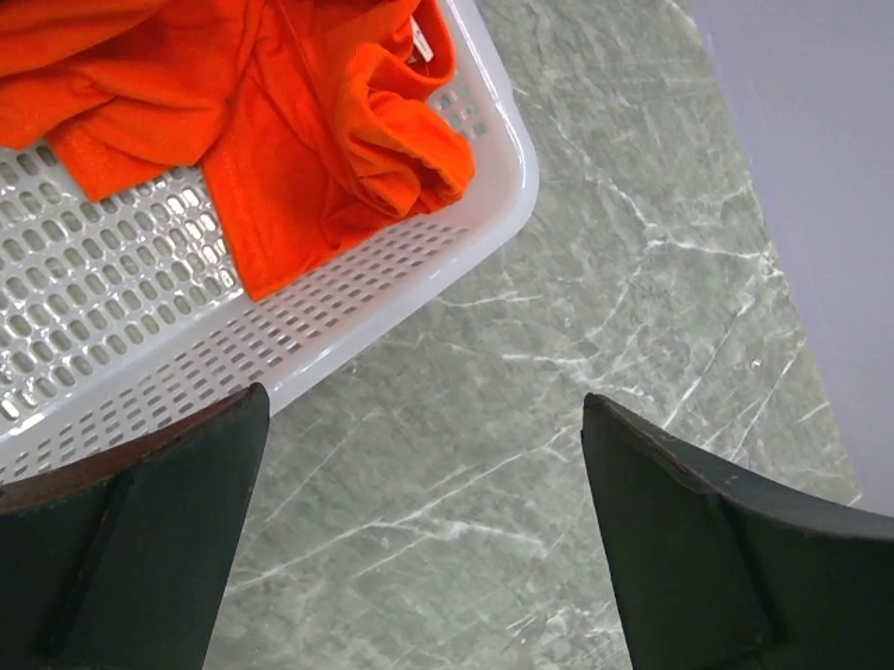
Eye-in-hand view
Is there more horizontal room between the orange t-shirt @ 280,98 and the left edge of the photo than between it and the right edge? No.
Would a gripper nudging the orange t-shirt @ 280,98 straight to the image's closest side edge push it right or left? Left.
